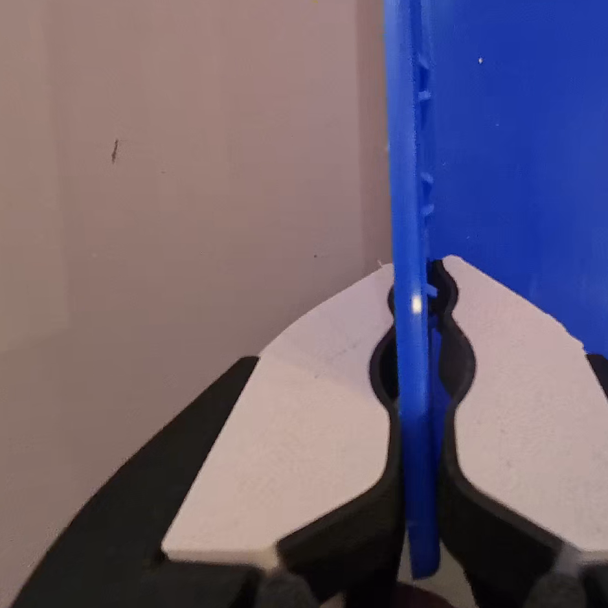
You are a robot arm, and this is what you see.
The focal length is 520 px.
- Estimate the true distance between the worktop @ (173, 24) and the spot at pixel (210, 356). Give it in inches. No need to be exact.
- 5 inches
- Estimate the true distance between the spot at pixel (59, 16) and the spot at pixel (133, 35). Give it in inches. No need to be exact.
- 1 inch
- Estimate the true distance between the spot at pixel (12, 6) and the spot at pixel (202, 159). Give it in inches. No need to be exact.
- 3 inches
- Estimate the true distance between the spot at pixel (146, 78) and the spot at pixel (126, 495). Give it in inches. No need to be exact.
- 6 inches
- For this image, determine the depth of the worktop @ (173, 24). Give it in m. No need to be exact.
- 0.20 metres
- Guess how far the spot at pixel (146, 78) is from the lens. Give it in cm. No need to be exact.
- 20 centimetres
